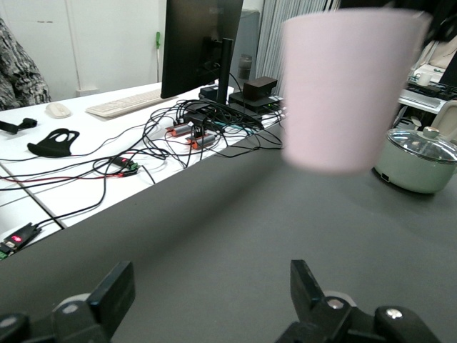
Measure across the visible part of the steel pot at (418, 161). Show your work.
Actual size: about 21.5 cm
Edge pixels: (408, 189), (431, 127)
Size in the image = sqrt((431 - 408)^2 + (189 - 127)^2) = 66 px
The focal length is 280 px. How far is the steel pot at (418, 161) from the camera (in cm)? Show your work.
Distance from the camera = focal length * actual size / size in the image = 280 * 21.5 / 66 = 91.2 cm
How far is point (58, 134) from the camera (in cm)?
91.2
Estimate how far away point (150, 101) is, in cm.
123.6
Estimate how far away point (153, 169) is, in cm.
82.3
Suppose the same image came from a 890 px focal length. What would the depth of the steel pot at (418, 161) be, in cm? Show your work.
Distance from the camera = focal length * actual size / size in the image = 890 * 21.5 / 66 = 289.9 cm
